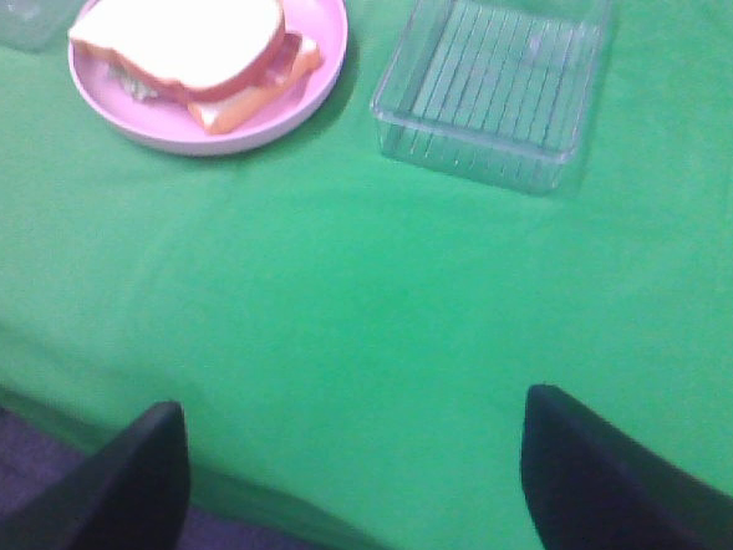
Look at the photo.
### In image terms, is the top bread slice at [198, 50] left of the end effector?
Yes

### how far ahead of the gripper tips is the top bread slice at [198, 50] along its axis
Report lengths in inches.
Around 14.9 in

